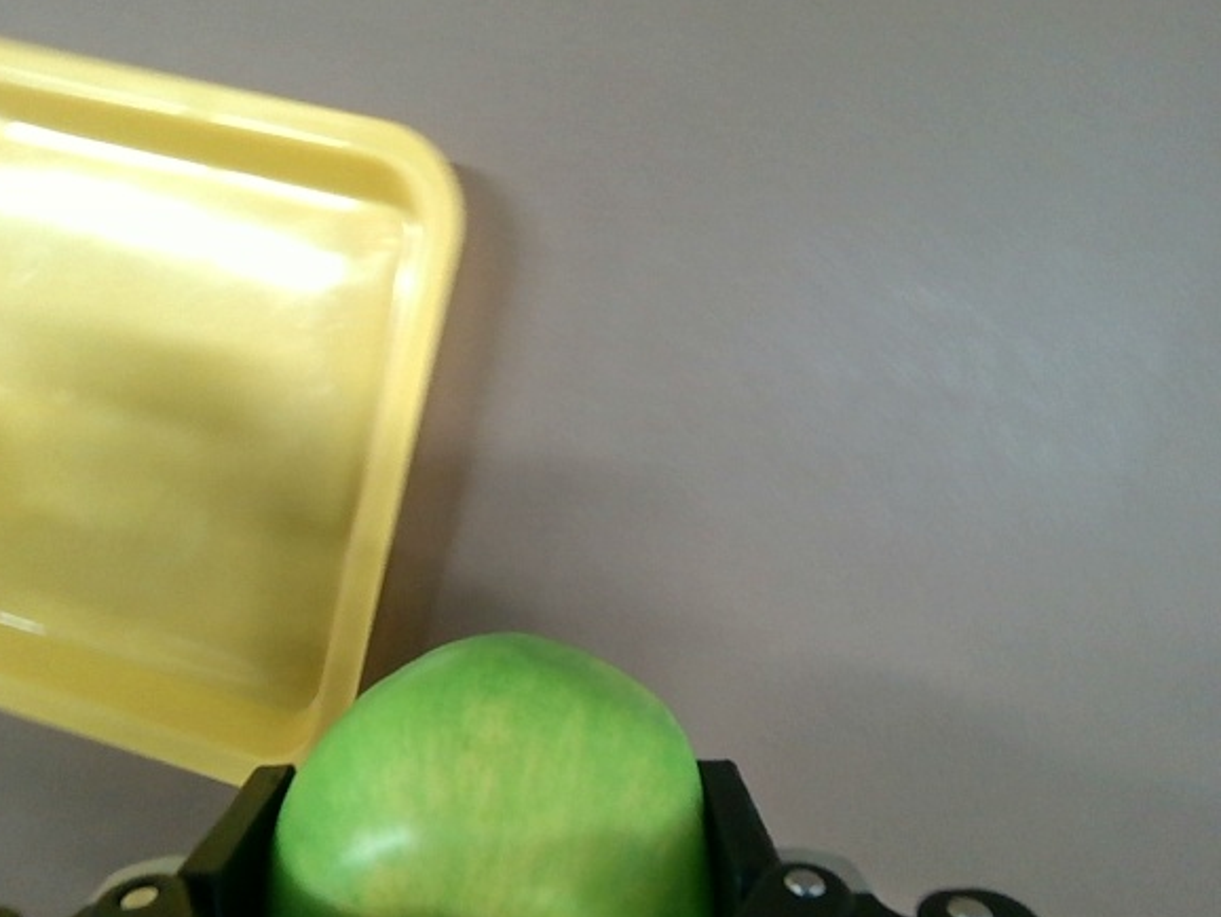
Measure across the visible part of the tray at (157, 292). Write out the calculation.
Real size ≈ 26.1 cm
Opposite edges: (38, 718), (175, 78)
Apparent size = √((175 − 38)² + (718 − 78)²) = 654 px
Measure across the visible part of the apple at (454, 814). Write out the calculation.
Real size ≈ 6.6 cm
Opposite edges: (282, 814), (702, 814)
Apparent size = 702 − 282 = 420 px
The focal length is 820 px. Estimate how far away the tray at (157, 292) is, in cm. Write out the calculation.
Distance from the camera = focal length × real size / apparent size = 820 × 26.1 / 654 = 32.7 cm
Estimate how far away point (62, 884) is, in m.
0.379
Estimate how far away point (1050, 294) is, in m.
0.292
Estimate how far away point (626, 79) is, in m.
0.307
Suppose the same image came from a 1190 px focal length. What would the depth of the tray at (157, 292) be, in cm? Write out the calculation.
Distance from the camera = focal length × real size / apparent size = 1190 × 26.1 / 654 = 47.5 cm
